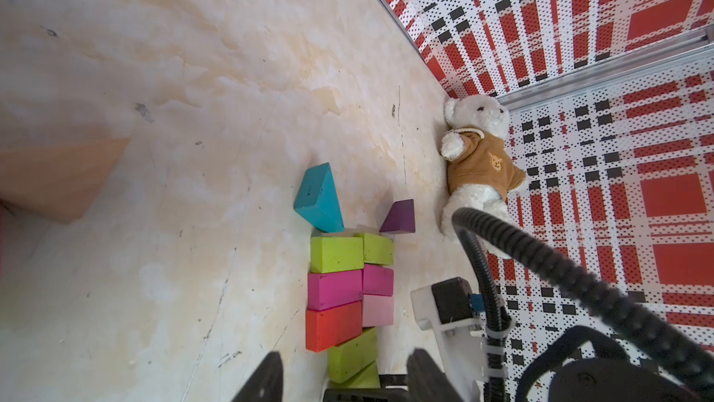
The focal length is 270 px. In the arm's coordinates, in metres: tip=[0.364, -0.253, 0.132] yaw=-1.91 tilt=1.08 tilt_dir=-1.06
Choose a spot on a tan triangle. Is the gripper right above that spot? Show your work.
Tan triangle: pixel (50, 180)
Going straight down, the gripper lands at: (197, 332)
Gap right in the image: about -0.076 m
Gap up in the image: about 0.063 m
Image right, in the arm's axes = (cos(yaw), sin(yaw)) = (cos(-1.91), sin(-1.91)) = (-0.333, -0.943)
Image up, in the arm's axes = (-sin(yaw), cos(yaw)) = (0.943, -0.333)
Move = gap right * image right + gap up * image up = -0.076 * (-0.333, -0.943) + 0.063 * (0.943, -0.333) = (0.085, 0.051) m
Goal = tip + move = (0.364, -0.253) + (0.085, 0.051) = (0.449, -0.202) m
Length of the move = sqrt(0.085^2 + 0.051^2) = 0.099 m
Lined up (within 0.02 m)? 0.099 >= 0.02, so no
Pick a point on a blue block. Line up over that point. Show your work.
Blue block: pixel (315, 205)
Going straight down, the gripper lands at: (197, 332)
Gap right in the image: about 0.066 m
Gap up in the image: about 0.084 m
Image right, in the arm's axes = (cos(yaw), sin(yaw)) = (cos(-1.91), sin(-1.91)) = (-0.333, -0.943)
Image up, in the arm's axes = (-sin(yaw), cos(yaw)) = (0.943, -0.333)
Move = gap right * image right + gap up * image up = 0.066 * (-0.333, -0.943) + 0.084 * (0.943, -0.333) = (0.057, -0.090) m
Goal = tip + move = (0.364, -0.253) + (0.057, -0.090) = (0.421, -0.343) m
Length of the move = sqrt(0.057^2 + (-0.090)^2) = 0.107 m
Already lined up (within 0.02 m)? 0.107 >= 0.02, so no
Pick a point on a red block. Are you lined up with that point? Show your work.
Red block: pixel (334, 326)
Going straight down, the gripper lands at: (197, 332)
Gap right in the image: about 0.109 m
Gap up in the image: about -0.006 m, after correcting for the viewing angle (in raw pixels, the point is above the landing spot)
Image right, in the arm's axes = (cos(yaw), sin(yaw)) = (cos(-1.91), sin(-1.91)) = (-0.333, -0.943)
Image up, in the arm's axes = (-sin(yaw), cos(yaw)) = (0.943, -0.333)
Move = gap right * image right + gap up * image up = 0.109 * (-0.333, -0.943) + (-0.006) * (0.943, -0.333) = (-0.042, -0.101) m
Goal = tip + move = (0.364, -0.253) + (-0.042, -0.101) = (0.322, -0.354) m
Length of the move = sqrt((-0.042)^2 + (-0.101)^2) = 0.109 m
Lined up (within 0.02 m)? 0.109 >= 0.02, so no
